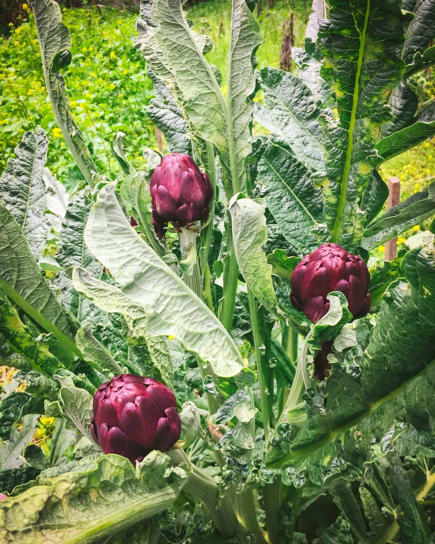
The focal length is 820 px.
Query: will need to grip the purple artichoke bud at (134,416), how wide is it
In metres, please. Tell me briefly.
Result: Roughly 0.079m.
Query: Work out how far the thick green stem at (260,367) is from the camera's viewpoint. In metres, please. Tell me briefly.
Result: It's 0.887m away.
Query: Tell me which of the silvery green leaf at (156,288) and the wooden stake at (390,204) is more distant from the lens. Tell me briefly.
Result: My answer is the wooden stake.
